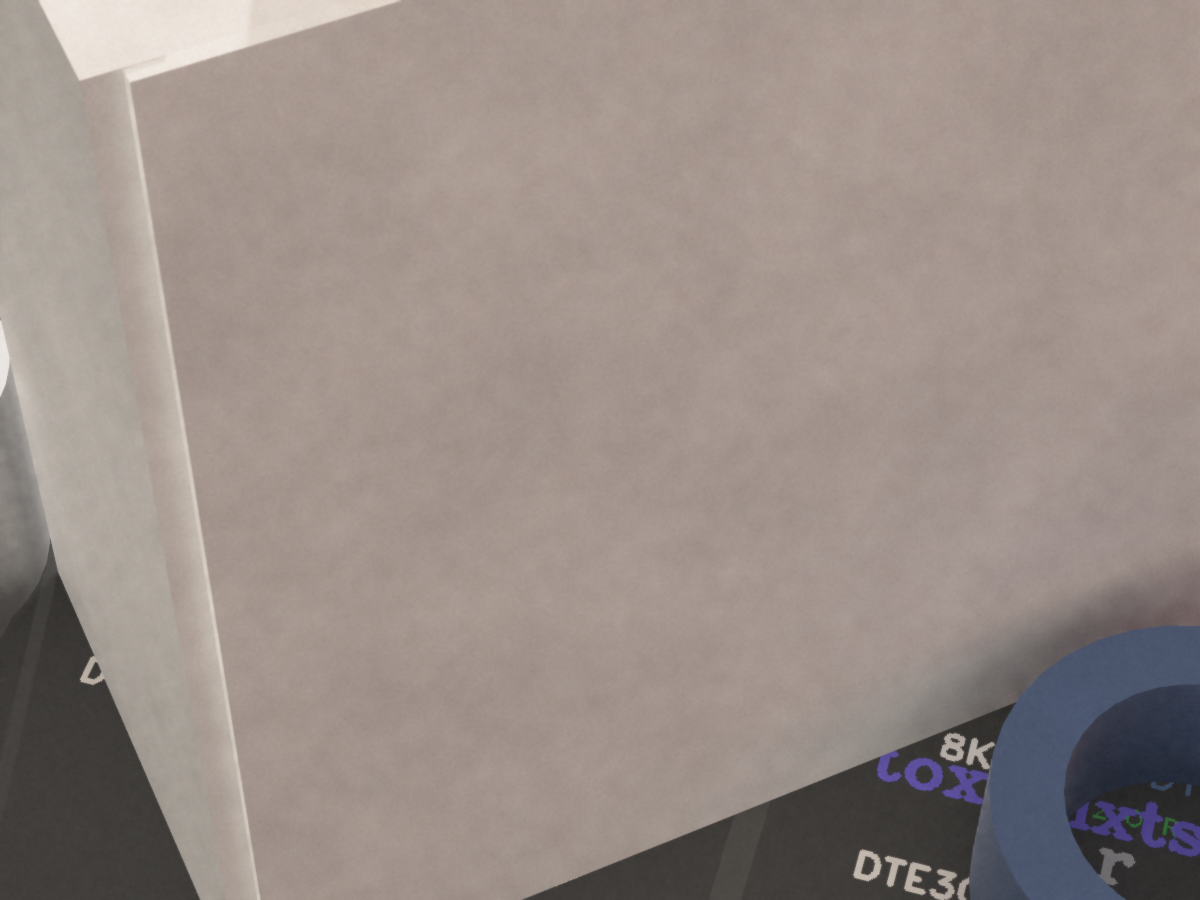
At what distance from the camera does the spot at [774, 821] appear (mm)? Answer in JSON.
Answer: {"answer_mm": 794}
At what distance from the camera does the spot at [393, 651] appear (mm)? Answer in JSON.
Answer: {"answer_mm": 665}
At what distance from the camera does the spot at [77, 609] appear (mm)? Answer in JSON.
Answer: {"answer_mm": 829}
At what distance from the camera does the spot at [23, 473] appear (mm)? Answer in JSON.
Answer: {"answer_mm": 814}
